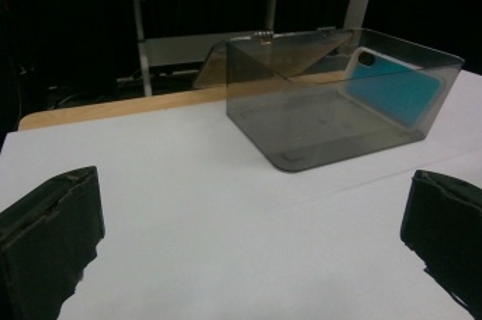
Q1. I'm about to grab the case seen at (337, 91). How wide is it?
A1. Just about 10.2 inches.

